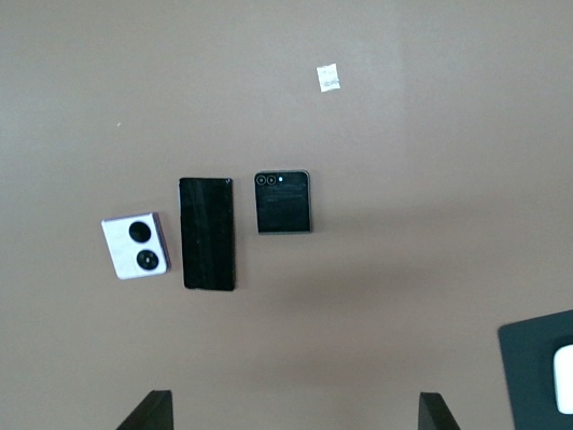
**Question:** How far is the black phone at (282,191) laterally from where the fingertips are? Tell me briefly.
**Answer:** 4.4 cm to the left.

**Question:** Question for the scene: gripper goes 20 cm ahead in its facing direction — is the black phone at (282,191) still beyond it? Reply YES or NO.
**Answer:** YES

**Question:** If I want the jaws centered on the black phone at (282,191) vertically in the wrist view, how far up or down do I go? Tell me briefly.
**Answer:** I'd say 9.7 cm up.

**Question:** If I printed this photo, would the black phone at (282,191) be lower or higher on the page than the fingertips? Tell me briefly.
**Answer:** In the photo, the black phone at (282,191) appears higher than the fingertips.

